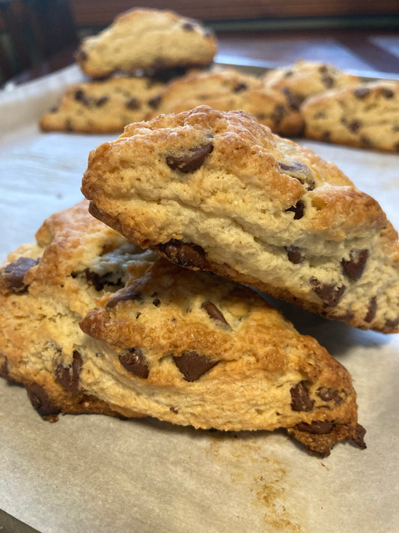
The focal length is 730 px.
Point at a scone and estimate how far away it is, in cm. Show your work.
Position in the image: (233, 99)
Endpoints: (165, 87), (300, 114)
Apparent size = sqrt((300 - 165)^2 + (114 - 87)^2) = 138 px
Real size: about 8.3 cm
Depth = focal length * real size / apparent size = 730 * 8.3 / 138 = 43.9 cm
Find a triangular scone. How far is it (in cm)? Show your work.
Position in the image: (147, 44)
Endpoints: (78, 52), (214, 37)
Apparent size = sqrt((214 - 78)^2 + (52 - 37)^2) = 137 px
Real size: about 8.8 cm
Depth = focal length * real size / apparent size = 730 * 8.8 / 137 = 46.9 cm
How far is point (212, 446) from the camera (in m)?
0.273
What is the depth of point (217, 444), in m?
0.274
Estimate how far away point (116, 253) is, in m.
0.287
